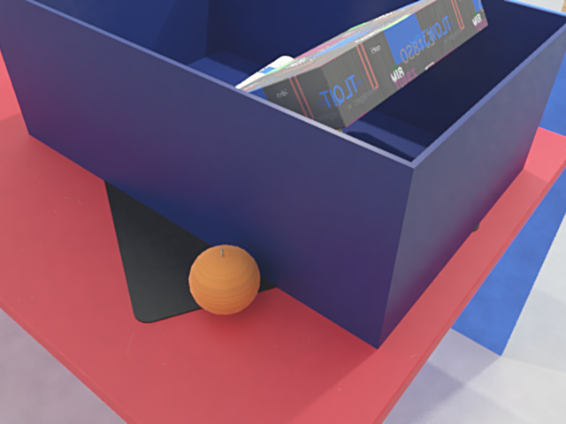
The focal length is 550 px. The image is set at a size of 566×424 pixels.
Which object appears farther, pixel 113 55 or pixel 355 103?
pixel 113 55

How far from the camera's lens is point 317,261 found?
1.720 ft

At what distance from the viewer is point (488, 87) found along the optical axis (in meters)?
0.737

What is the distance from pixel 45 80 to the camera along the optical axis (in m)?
0.698

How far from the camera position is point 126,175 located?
68.9cm

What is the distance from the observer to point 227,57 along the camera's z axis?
1.025m

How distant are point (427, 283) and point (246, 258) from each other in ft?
0.656

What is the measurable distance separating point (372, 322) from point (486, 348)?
3.413 ft

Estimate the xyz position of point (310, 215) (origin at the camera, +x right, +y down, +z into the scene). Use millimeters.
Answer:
(25, 4, 495)

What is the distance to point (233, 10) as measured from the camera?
3.208 ft

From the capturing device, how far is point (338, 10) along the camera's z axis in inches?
32.87

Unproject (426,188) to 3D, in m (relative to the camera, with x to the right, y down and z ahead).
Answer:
(0.116, -0.019, 0.436)

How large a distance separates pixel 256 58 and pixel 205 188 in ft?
1.609

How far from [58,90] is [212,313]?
34.6 centimetres

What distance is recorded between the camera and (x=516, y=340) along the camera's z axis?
4.711 feet

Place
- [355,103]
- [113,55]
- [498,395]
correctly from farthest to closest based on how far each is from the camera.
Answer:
[498,395] → [113,55] → [355,103]

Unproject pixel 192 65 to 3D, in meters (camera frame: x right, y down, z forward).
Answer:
(-0.163, -0.264, 0.997)

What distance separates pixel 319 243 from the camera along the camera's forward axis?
0.507 metres

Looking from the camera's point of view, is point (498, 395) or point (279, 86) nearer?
point (279, 86)

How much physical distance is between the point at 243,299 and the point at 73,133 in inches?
13.89

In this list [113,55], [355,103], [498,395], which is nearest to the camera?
[355,103]

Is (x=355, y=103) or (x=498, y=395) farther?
(x=498, y=395)

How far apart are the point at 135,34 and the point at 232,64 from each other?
0.185 metres
